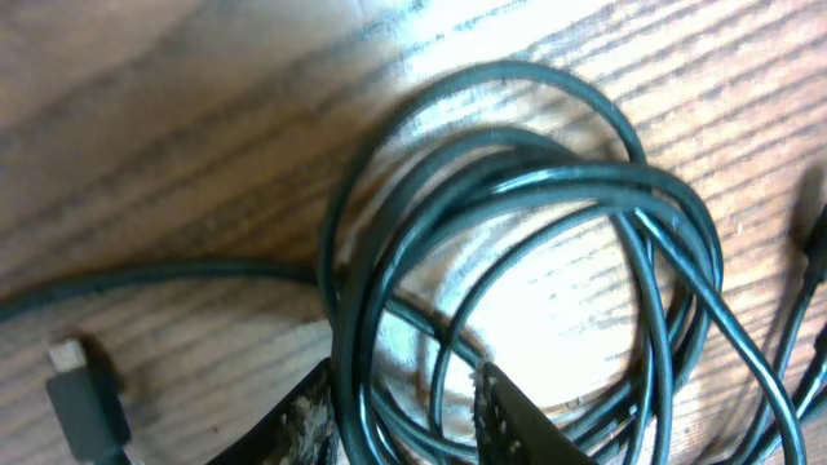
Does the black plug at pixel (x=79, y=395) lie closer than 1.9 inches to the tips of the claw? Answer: no
